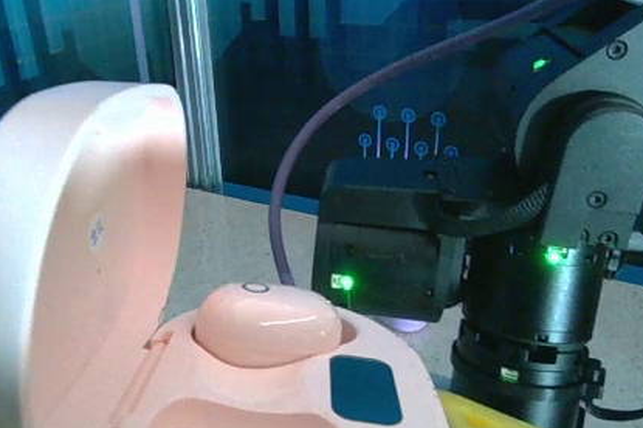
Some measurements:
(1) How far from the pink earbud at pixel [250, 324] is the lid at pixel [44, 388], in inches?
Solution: 1.2 in
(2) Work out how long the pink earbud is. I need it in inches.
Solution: 0.8 in
